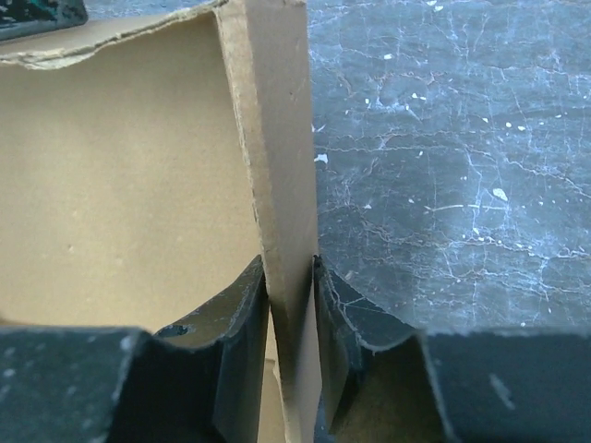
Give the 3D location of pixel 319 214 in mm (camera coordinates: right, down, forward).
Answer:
(16, -5, 231)

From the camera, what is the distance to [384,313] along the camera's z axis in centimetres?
8.7

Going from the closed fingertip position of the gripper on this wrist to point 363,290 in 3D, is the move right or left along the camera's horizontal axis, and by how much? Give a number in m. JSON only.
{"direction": "right", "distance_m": 0.042}

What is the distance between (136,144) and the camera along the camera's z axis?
0.161 meters

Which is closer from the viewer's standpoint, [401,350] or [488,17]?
[401,350]

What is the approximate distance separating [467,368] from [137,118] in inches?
6.34

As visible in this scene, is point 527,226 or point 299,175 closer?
point 299,175

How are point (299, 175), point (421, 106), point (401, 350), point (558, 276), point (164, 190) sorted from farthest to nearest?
point (421, 106)
point (558, 276)
point (164, 190)
point (299, 175)
point (401, 350)

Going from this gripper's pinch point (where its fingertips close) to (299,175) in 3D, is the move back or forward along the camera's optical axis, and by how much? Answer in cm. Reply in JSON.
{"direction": "back", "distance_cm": 2.5}

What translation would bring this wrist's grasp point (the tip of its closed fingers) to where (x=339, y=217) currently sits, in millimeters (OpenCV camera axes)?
(30, -20, 78)

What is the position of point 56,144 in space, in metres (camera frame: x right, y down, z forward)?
(-0.116, -0.038, 0.173)

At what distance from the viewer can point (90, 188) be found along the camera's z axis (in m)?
0.178

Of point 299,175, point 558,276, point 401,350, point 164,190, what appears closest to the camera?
point 401,350

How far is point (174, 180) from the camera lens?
163 mm

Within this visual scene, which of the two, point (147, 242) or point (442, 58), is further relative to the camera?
point (442, 58)

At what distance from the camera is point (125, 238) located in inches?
7.23

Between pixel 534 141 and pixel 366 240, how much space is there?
0.118 metres

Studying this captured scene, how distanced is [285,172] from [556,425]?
0.090 metres

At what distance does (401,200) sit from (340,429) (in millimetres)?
165

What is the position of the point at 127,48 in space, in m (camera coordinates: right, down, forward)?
(-0.067, -0.070, 0.144)

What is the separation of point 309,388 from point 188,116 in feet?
0.409

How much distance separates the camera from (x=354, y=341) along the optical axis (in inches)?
2.55

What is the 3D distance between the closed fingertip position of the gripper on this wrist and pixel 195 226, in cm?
5.1

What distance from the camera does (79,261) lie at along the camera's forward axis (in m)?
0.199

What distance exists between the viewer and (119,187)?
17.3 centimetres

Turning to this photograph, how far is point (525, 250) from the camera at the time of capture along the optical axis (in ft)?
0.655

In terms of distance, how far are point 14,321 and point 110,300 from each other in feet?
0.297
